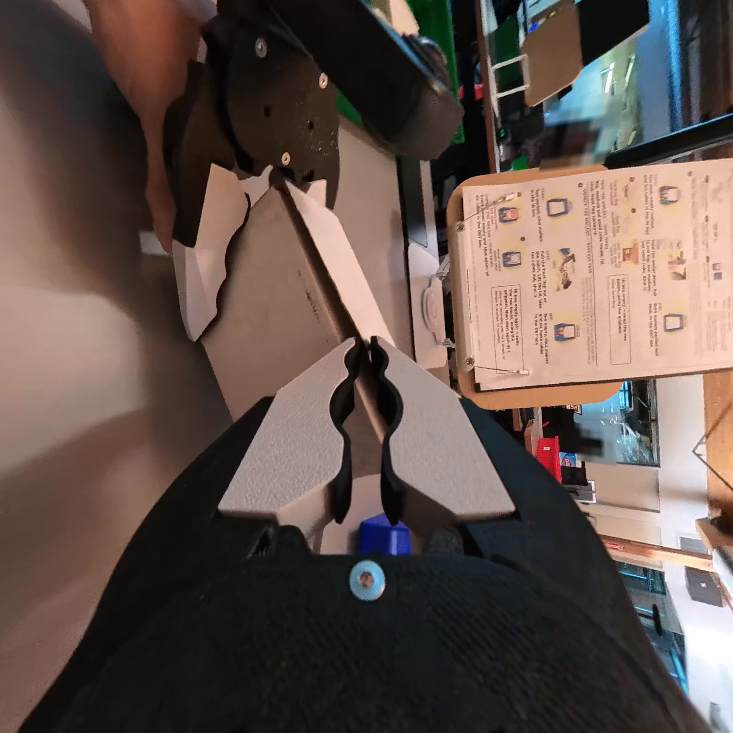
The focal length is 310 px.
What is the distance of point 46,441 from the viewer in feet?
0.497

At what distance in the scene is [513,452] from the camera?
0.251 feet

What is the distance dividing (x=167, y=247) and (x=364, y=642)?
20.8cm

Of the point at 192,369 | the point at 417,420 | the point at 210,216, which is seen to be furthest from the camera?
the point at 192,369

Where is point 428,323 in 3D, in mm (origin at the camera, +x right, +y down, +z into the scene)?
(116, -81, 577)

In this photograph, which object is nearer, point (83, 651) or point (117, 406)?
point (83, 651)

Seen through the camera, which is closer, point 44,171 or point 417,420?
point 417,420

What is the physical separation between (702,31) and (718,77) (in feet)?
2.459

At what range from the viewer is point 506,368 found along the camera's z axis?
1.487ft

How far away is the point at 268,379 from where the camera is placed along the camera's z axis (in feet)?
0.574

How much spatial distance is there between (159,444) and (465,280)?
401 millimetres

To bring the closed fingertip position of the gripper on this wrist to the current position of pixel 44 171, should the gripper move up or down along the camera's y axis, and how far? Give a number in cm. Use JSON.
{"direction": "up", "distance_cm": 8.5}

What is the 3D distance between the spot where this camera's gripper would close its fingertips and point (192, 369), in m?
0.136

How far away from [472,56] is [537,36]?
1.085 ft

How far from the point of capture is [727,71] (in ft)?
13.872

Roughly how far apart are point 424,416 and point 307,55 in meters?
0.177

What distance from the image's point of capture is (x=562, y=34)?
1412 millimetres

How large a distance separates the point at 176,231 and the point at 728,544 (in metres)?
7.735

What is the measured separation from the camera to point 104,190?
6.97 inches

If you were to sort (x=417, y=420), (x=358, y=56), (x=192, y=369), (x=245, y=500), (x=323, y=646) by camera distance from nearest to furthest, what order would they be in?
(x=323, y=646) < (x=245, y=500) < (x=417, y=420) < (x=358, y=56) < (x=192, y=369)

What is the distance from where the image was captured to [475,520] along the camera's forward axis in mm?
63

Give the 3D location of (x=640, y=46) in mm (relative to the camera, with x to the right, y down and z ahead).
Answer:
(4095, -4773, 4591)

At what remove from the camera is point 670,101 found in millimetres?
4586

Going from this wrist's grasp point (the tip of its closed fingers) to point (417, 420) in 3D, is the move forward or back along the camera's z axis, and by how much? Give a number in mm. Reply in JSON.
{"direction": "back", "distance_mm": 66}

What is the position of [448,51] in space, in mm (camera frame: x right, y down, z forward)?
(127, -484, 473)

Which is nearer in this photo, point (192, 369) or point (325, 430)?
point (325, 430)

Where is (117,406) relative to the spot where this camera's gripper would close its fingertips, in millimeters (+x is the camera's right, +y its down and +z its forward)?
(-143, 37, 24)
